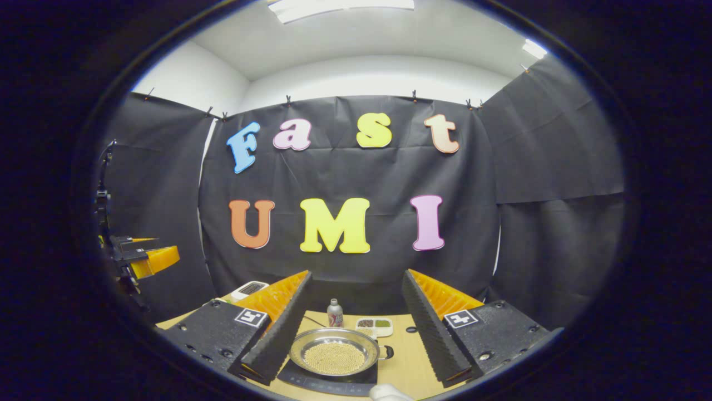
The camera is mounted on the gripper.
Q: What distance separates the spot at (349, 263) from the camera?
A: 837 mm
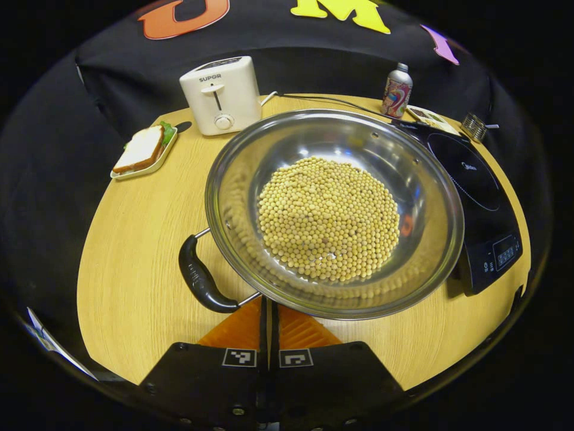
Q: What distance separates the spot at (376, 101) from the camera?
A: 429 mm
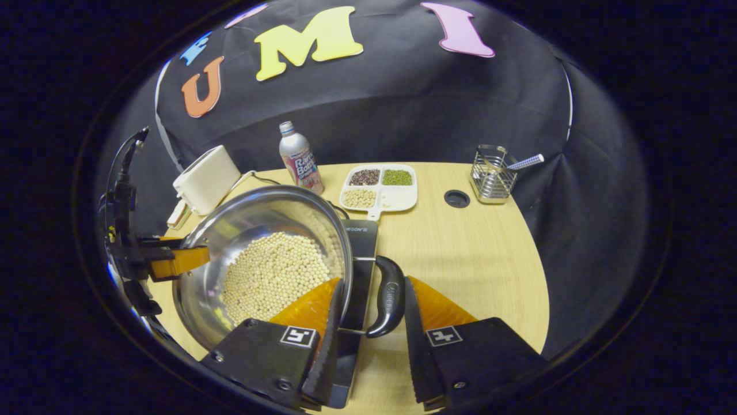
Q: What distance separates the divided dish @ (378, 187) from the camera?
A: 387 mm
